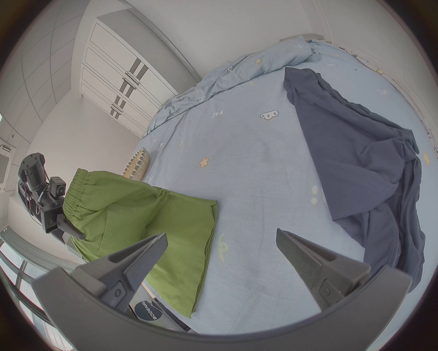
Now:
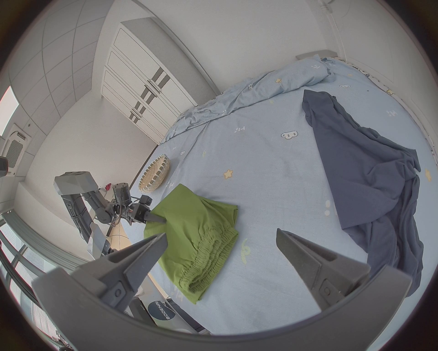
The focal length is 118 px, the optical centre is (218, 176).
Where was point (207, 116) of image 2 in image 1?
[186, 104]
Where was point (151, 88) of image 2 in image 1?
[129, 81]
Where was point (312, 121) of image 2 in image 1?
[295, 99]
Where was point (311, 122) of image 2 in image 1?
[293, 100]
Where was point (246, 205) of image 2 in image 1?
[222, 195]
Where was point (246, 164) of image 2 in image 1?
[222, 150]
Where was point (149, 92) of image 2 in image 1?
[128, 84]
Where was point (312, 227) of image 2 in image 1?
[297, 219]
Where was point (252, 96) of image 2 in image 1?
[231, 79]
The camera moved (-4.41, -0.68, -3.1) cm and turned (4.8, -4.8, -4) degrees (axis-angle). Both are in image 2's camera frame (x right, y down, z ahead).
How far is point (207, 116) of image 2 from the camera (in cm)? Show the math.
Same point in image 1: (186, 104)
Lens distortion: too large to triangulate
Estimated depth ≈ 79.6 cm
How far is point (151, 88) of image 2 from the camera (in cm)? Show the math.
Same point in image 1: (129, 81)
Lens distortion: too large to triangulate
Estimated depth ≈ 122.6 cm
